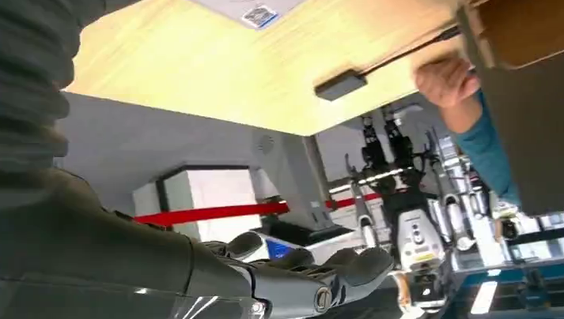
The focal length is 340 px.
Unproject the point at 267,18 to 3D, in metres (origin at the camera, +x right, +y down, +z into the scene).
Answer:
(-0.012, -0.121, 0.298)

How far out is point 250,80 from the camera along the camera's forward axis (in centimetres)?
46.0

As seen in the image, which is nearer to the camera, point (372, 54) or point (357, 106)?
point (372, 54)

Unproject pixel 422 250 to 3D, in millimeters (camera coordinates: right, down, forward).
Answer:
(880, 574, 2081)

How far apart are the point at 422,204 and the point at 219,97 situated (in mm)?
2020

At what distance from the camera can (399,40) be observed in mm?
450

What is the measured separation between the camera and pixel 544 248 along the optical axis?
15.841 ft

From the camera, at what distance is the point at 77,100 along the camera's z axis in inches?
74.64

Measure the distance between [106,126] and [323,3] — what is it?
2.270 metres

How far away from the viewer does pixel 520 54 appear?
212 millimetres

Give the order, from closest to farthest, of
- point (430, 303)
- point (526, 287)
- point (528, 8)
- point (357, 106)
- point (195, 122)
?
point (528, 8), point (357, 106), point (430, 303), point (195, 122), point (526, 287)

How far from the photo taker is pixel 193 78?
1.351ft

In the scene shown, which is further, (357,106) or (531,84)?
(357,106)

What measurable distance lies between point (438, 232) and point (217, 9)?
222.4 cm

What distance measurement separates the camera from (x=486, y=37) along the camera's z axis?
21.9cm

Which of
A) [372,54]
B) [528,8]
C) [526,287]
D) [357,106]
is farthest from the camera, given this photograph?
[526,287]

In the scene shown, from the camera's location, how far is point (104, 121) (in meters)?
2.193

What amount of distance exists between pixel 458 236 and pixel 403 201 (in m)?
0.425

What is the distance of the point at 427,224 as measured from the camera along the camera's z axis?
83.68 inches

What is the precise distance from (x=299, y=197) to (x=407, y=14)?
48.59 inches

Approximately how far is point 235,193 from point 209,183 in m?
0.353

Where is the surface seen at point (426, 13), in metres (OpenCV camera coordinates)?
(0.172, -0.173, 0.400)

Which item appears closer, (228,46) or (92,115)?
(228,46)
